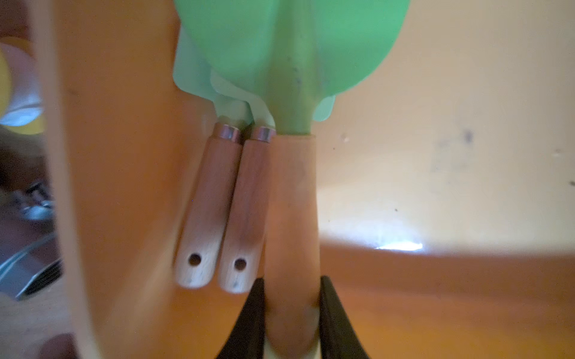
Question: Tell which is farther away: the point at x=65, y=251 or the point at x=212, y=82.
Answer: The point at x=212, y=82

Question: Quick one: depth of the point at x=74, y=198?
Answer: About 6 cm

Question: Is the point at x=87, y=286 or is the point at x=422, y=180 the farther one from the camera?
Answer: The point at x=422, y=180

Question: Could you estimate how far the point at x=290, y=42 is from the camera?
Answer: About 7 cm

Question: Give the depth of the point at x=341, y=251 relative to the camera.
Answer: About 14 cm

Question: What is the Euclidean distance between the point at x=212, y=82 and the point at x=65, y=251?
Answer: About 9 cm

